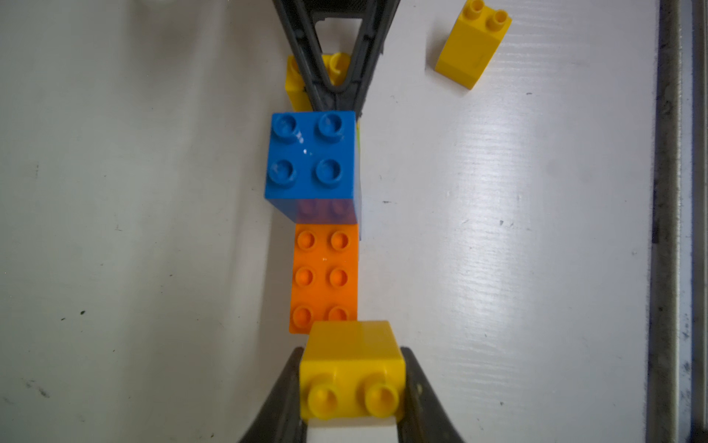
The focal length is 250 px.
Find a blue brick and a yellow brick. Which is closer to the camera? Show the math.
Blue brick: at (313, 186), depth ≈ 9.5 cm
Yellow brick: at (352, 365), depth ≈ 7.4 cm
Depths: 7.4 < 9.5
Closer: yellow brick
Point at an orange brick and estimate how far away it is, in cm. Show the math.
Location: (325, 257)
Endpoints: (293, 278), (357, 279)
Size in pixels = √((357 − 293)² + (279 − 278)²) = 64 px
Physical size ≈ 3.2 cm
Distance from the camera = focal length × physical size / size in pixels = 250 × 3.2 / 64 = 12.5 cm
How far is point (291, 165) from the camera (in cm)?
9.4
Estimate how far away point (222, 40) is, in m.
0.198
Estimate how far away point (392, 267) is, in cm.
17.8
